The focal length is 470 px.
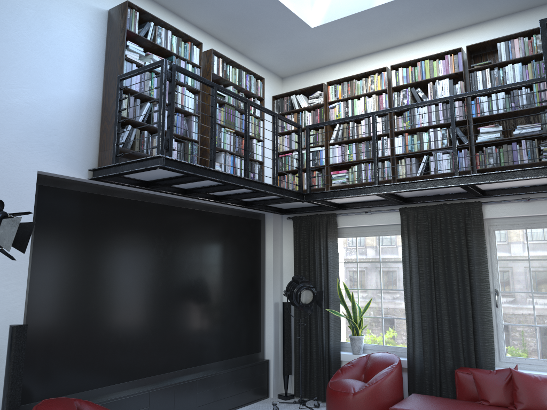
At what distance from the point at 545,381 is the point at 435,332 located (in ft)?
3.92

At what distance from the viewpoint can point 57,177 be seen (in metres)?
4.16

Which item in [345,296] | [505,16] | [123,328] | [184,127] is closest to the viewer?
[123,328]

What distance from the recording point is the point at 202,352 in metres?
5.39

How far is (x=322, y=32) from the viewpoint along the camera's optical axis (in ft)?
19.2

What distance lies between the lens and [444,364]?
521cm

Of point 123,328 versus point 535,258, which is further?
point 535,258

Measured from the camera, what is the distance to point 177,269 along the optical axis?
17.1 ft

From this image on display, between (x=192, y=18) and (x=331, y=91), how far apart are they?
2038 millimetres

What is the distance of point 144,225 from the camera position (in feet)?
16.1

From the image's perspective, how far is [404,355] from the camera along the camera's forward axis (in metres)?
5.67

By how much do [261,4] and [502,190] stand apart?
132 inches

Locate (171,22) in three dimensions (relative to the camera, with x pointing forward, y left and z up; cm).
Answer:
(537, 116, 186)

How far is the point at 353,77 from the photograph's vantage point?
20.4ft

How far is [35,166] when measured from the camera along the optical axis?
3892mm

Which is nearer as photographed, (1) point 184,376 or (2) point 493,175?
(2) point 493,175

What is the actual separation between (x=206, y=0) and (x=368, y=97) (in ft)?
7.71

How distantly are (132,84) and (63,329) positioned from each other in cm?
220

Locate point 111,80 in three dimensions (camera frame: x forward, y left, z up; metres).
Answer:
(4.45, 1.52, 0.99)

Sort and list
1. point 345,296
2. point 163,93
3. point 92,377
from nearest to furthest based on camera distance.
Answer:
point 163,93 < point 92,377 < point 345,296

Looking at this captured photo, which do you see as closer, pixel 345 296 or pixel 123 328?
pixel 123 328

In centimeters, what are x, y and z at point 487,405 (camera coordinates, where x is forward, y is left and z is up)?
(443, -201, -205)

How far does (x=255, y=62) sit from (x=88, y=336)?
13.7ft
